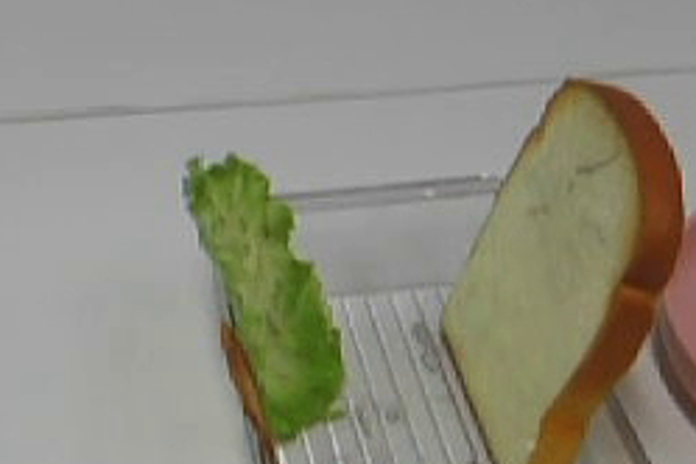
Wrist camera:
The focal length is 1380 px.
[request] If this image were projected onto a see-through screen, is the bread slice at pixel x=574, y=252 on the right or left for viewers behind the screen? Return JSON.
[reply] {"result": "left"}
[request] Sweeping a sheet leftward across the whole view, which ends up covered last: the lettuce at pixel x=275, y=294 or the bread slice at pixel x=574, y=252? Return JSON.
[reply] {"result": "the lettuce"}
